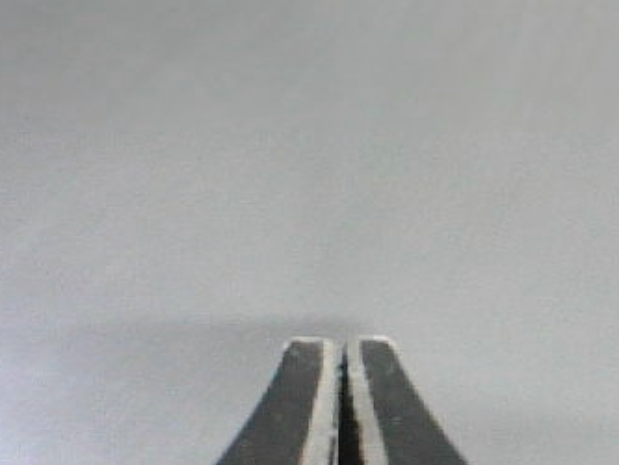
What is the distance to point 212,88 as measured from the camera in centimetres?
11.7

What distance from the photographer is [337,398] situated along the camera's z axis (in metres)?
0.101

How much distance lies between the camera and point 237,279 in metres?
0.133

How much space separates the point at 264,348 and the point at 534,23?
6.2 centimetres

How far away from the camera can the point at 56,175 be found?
0.394ft

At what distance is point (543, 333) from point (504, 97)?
0.049m

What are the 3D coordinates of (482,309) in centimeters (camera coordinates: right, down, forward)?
(2.8, 1.3, 14.9)

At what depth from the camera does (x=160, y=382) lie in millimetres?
142

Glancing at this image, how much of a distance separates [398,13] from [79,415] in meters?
0.076

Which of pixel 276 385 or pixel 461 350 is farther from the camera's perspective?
pixel 461 350

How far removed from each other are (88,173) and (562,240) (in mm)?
74

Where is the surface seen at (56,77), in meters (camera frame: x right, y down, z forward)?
(-0.031, -0.019, 0.114)

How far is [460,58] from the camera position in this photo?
0.120 m

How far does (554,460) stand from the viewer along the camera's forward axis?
17.2cm

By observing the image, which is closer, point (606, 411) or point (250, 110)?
point (250, 110)

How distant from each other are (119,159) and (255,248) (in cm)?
2.3

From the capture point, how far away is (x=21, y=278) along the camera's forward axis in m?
0.127

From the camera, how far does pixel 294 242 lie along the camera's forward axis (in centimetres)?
13.1

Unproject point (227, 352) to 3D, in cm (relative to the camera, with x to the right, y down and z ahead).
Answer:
(-1.2, 1.8, 14.1)

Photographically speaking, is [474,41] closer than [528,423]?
Yes

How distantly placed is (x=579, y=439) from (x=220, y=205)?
0.287 ft
